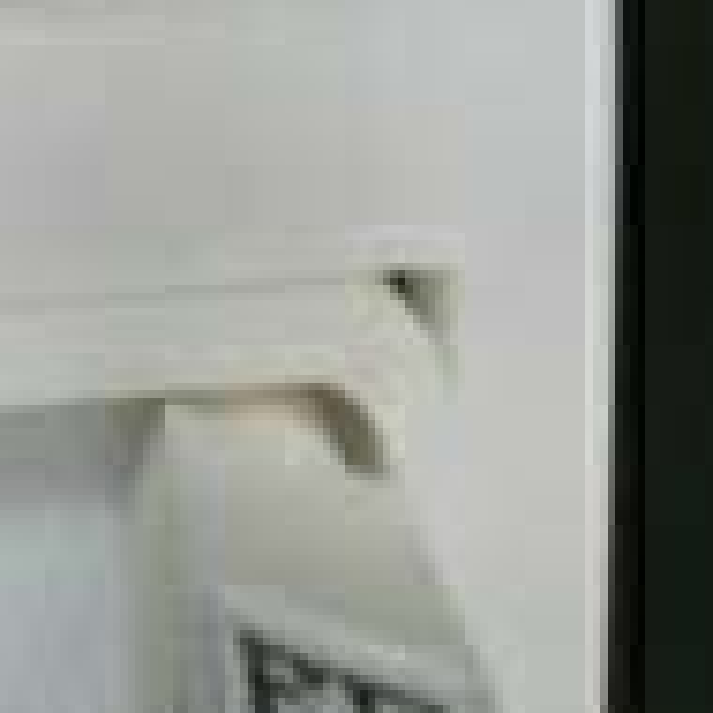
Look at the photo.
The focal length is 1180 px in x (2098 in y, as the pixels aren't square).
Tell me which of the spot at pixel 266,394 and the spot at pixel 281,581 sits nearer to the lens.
the spot at pixel 281,581
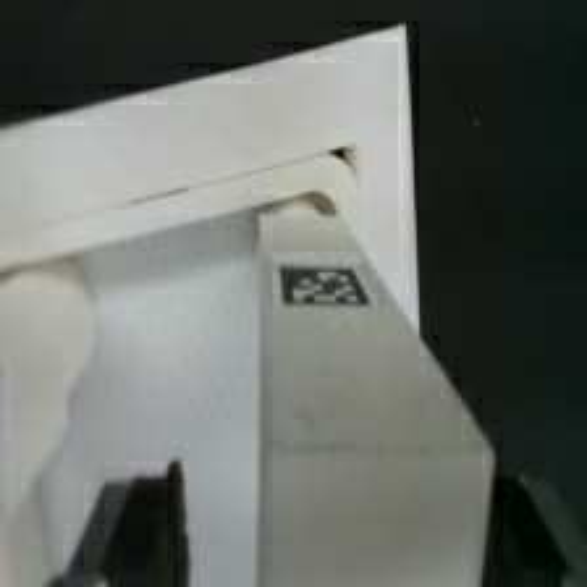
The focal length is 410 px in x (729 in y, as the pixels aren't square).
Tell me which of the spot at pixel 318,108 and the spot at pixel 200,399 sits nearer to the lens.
the spot at pixel 318,108
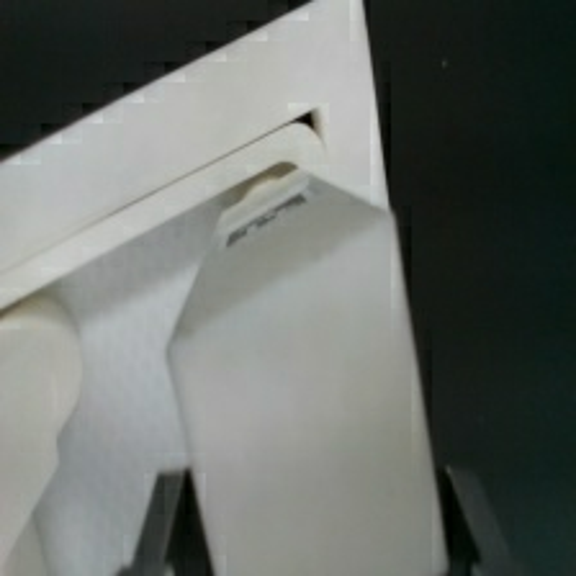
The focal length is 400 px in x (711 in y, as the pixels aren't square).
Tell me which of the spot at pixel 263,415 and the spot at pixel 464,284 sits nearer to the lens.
the spot at pixel 263,415
